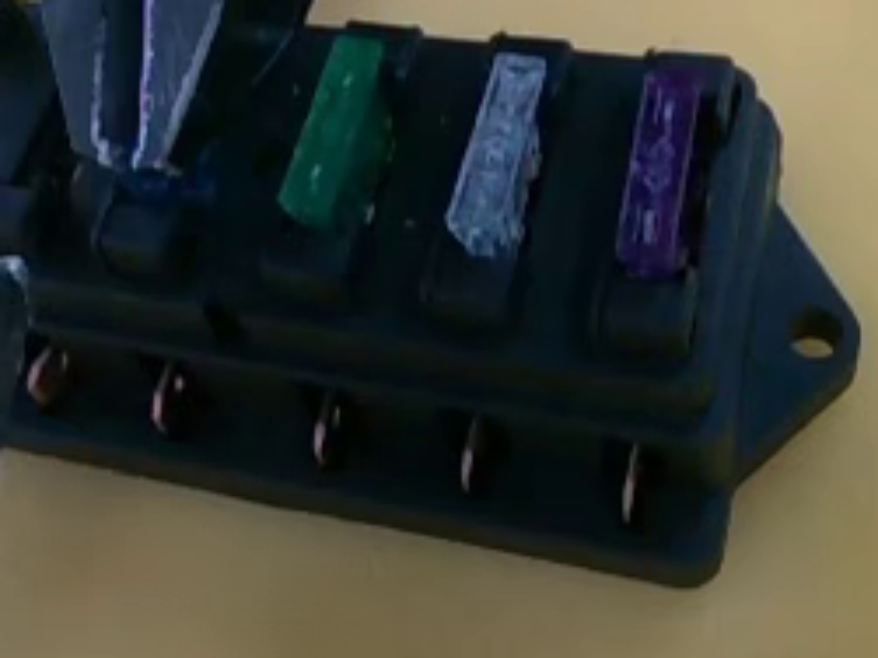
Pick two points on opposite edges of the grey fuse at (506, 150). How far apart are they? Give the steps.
Physical span ~ 2.1 cm
Edges: (474, 258), (534, 57)
Apparent span = sqrt((534 - 474)**2 + (258 - 57)**2) = 210 px
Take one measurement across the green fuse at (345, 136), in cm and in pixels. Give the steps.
Physical span ~ 2.0 cm
Edges: (315, 229), (378, 40)
Apparent span = sqrt((378 - 315)**2 + (229 - 40)**2) = 199 px
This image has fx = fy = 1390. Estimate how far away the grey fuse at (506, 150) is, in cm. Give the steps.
Distance from the camera = focal length * physical span / apparent span = 1390 * 2.1 / 210 = 13.9 cm
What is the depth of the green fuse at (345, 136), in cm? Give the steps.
Distance from the camera = focal length * physical span / apparent span = 1390 * 2.0 / 199 = 14.0 cm
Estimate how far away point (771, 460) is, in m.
0.14
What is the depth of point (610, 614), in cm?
13.9
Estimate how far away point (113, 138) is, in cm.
13.5
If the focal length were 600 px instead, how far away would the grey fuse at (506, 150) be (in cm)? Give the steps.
Distance from the camera = focal length * physical span / apparent span = 600 * 2.1 / 210 = 6.0 cm
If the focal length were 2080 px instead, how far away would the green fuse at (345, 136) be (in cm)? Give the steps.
Distance from the camera = focal length * physical span / apparent span = 2080 * 2.0 / 199 = 20.9 cm
